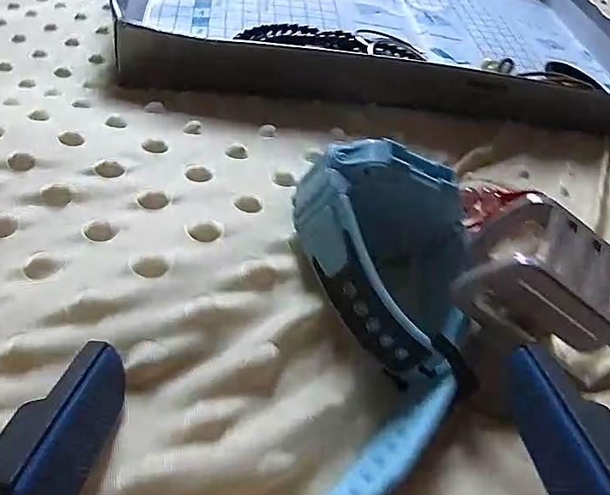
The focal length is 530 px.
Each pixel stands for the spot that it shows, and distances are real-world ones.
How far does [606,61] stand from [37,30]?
0.398 meters

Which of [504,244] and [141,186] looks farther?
[141,186]

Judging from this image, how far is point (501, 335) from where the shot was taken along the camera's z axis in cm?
14.0

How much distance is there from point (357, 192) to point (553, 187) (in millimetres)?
124

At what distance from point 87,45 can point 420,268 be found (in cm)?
20.4

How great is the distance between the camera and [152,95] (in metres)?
0.216

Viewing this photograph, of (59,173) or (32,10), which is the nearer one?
(59,173)

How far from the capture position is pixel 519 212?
0.137 metres

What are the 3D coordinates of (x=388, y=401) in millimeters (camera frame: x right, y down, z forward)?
(22, 42, 137)

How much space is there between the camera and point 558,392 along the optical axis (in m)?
0.093

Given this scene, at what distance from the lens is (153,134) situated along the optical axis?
18.8 centimetres

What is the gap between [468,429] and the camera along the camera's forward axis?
13.7 centimetres

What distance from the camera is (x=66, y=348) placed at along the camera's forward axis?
0.115 m

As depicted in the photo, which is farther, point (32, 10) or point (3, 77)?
point (32, 10)

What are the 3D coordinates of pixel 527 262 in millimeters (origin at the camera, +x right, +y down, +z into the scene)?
(53, 4, 119)

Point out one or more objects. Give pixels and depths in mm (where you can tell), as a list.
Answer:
- silver buckle (555, 304): 123 mm
- blue watch (377, 246)

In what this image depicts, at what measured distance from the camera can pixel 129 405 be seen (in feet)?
0.368

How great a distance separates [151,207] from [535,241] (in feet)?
0.367
